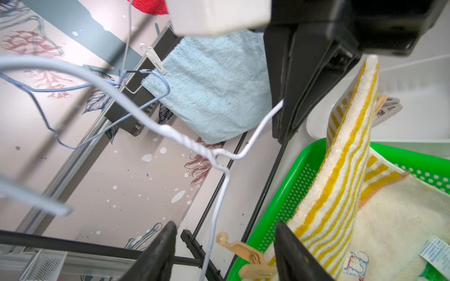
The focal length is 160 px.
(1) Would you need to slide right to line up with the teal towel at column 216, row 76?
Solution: No.
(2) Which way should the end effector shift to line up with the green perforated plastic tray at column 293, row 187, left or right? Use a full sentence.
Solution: For alignment with the green perforated plastic tray at column 293, row 187, the direction of travel is right.
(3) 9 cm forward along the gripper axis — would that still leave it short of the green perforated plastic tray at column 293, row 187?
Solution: Yes.
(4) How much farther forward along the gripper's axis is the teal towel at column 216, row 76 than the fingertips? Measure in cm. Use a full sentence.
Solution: In the gripper's forward direction, the gap from the tips to the teal towel at column 216, row 76 measures 37.2 cm.
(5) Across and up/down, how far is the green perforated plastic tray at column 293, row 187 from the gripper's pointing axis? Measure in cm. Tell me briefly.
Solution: The gripper should go 13.8 cm right and 14.0 cm down.
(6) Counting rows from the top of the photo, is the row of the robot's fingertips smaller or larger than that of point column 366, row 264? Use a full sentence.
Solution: The row number is smaller for the robot's fingertips.
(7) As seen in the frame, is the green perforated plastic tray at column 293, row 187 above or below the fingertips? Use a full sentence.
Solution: In the frame, the green perforated plastic tray at column 293, row 187 is above the fingertips.
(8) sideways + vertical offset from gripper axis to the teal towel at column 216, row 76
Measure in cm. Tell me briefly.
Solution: You'd move 1.9 cm left and 3.4 cm up.
